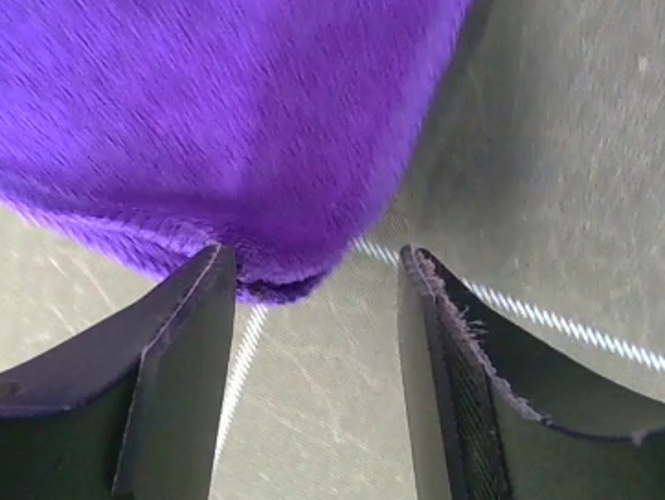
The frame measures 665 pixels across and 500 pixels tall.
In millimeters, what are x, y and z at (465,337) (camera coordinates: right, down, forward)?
(18, 11, 97)

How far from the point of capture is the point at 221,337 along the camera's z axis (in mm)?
129

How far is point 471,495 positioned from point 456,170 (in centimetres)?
8.0

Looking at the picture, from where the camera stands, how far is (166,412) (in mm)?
90

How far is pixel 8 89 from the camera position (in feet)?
0.501

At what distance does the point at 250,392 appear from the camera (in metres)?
0.191

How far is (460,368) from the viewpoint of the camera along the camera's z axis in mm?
90

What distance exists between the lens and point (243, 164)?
0.490 feet

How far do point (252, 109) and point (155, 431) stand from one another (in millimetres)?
76

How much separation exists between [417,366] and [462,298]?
20 mm

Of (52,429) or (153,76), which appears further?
(153,76)

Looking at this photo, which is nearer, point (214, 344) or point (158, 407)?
point (158, 407)

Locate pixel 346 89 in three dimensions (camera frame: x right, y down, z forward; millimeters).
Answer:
(3, -31, 139)

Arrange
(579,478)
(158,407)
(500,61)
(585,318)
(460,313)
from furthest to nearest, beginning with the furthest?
1. (585,318)
2. (500,61)
3. (460,313)
4. (158,407)
5. (579,478)

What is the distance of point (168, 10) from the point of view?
0.450 ft

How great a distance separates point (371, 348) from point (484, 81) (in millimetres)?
70

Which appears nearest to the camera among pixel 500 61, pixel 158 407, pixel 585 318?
pixel 158 407

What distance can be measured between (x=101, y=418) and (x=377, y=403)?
0.123 m

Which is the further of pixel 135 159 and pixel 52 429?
pixel 135 159

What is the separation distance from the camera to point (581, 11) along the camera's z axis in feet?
0.421

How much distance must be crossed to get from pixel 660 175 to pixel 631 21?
0.103 feet

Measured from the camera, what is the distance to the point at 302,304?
17.4cm

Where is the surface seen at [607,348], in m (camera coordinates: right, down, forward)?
(0.060, 0.021, 0.161)
